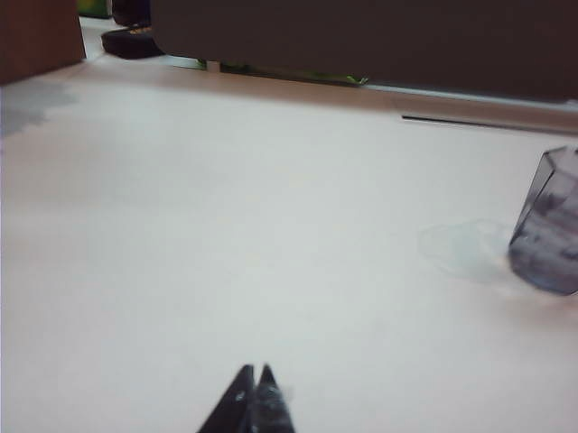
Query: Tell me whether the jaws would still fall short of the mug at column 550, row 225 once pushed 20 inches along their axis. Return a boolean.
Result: False
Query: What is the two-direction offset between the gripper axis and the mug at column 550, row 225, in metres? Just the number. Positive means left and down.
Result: (-0.203, 0.080)
